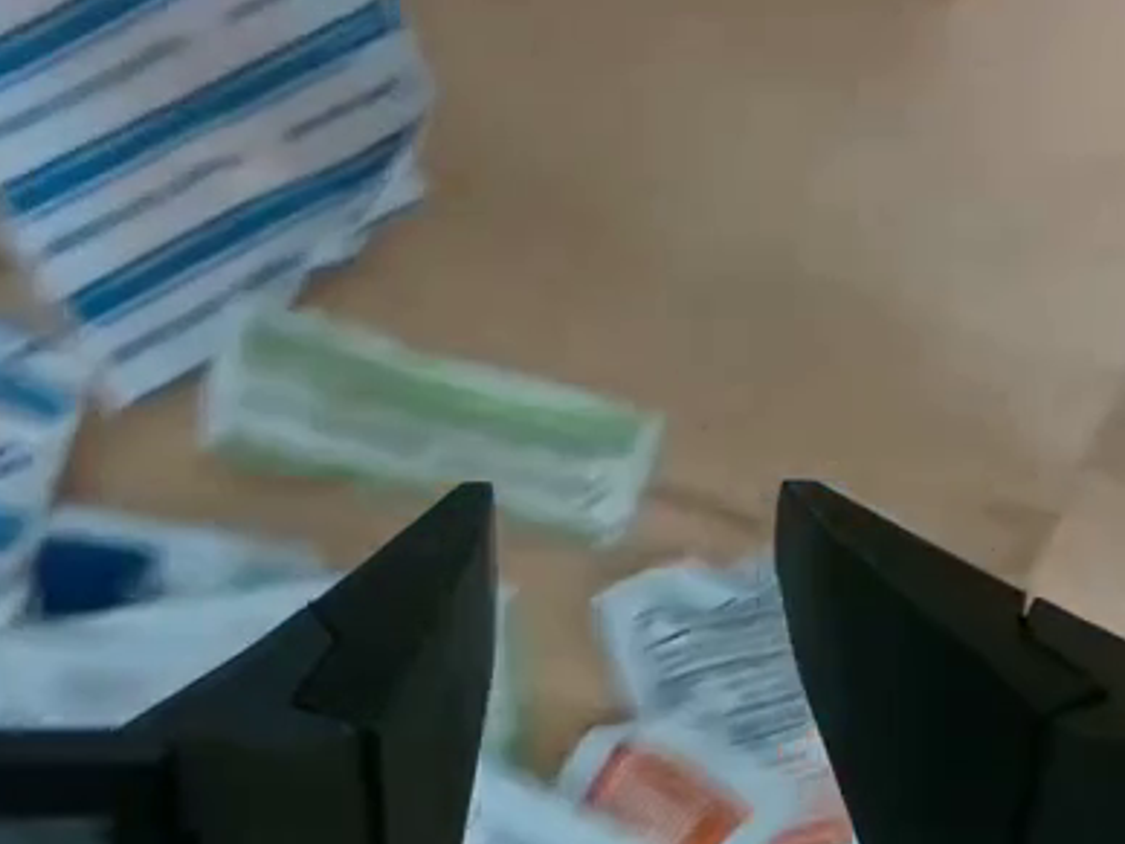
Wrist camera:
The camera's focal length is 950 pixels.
If the photo is rotated 180 degrees, on which side of the green strip does the blue-striped packet at (x=158, y=91) appear, left or right?

Right.

If a sheet slid horizontally across the camera's lens and covered the red-printed packet at (x=659, y=784) before the blue-striped packet at (x=158, y=91), which side did it come in from, right or left?

Right.

To drag the red-printed packet at (x=659, y=784) away from the green strip, should I pull it rightward in the picture?

Yes.

Turn the image a quarter turn anticlockwise: which of the blue-striped packet at (x=158, y=91) or the red-printed packet at (x=659, y=784) is then nearer the right-hand edge?

The red-printed packet.

